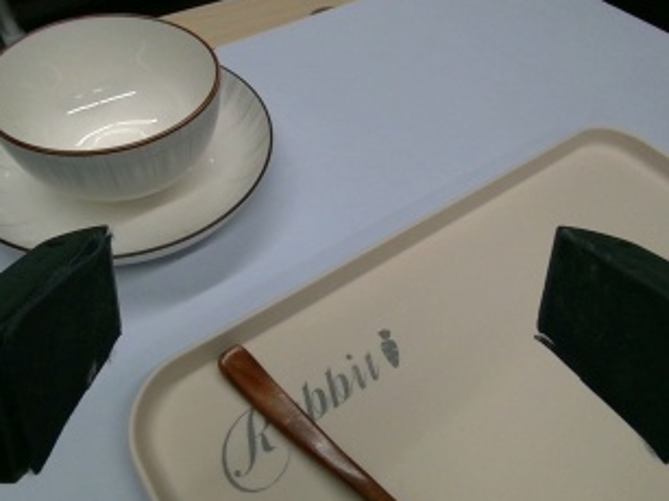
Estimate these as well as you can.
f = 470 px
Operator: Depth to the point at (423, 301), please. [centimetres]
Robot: Approximately 25.6 cm.
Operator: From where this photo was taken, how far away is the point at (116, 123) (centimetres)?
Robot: Approximately 27.0 cm.
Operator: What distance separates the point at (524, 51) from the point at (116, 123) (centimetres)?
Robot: Approximately 35.3 cm.
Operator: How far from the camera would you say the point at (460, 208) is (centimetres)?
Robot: Approximately 29.2 cm.
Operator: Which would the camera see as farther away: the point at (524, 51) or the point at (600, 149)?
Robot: The point at (524, 51).
